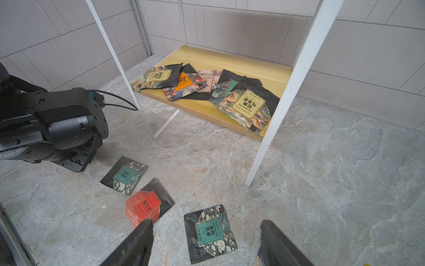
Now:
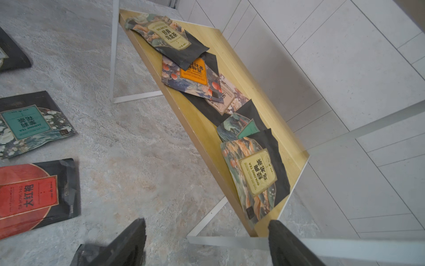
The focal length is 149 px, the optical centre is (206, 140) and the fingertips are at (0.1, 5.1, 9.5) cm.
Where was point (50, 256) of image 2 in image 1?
[173, 227]
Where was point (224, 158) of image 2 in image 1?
[221, 111]
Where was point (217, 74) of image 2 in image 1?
[195, 72]
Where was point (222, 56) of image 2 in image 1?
[195, 59]
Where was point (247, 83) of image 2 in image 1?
[220, 61]
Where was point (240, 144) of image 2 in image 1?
[227, 98]
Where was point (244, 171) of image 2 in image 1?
[237, 110]
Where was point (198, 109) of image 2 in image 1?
[195, 99]
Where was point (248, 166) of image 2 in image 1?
[238, 106]
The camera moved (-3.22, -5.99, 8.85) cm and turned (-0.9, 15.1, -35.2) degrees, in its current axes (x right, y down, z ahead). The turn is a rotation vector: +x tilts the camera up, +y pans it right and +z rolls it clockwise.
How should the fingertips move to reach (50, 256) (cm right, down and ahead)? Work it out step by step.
In image 1: (173, 227)
Lens distortion: small
Without the rotation = (173, 227) rotated by (0.9, -15.1, 35.2) degrees = (79, 184)
Parallax in y = 184 - 256 = -72 px
Pixels from centre = 184 - 140 = 44 px
Depth = (focal length * move down - pixels from centre * move ahead) / parallax = (149 * (-5.99) - 44 * 8.85) / (-72) = (-892.51 - 389.4) / (-72) = -1281.91 / (-72) = 17.8 cm
Right of the camera ~ -18.7 cm
Down from the camera ~ 12.9 cm
From the fingertips = (right, down, depth) - fingertips = (-18.7, 12.9, 17.8) - (0.1, 5.1, 9.5) = (-18.8, 7.8, 8.3) cm
Between the fingers? no
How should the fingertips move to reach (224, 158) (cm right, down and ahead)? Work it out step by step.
In image 1: (221, 111)
Lens distortion: small, but non-square pixels can throw off triangulation
Depth ~ 15.1 cm
Right of the camera ~ 1.9 cm
Down from the camera ~ 1.6 cm
From the fingertips = (right, down, depth) - fingertips = (1.9, 1.6, 15.1) - (0.1, 5.1, 9.5) = (1.8, -3.5, 5.6) cm
Between the fingers? no
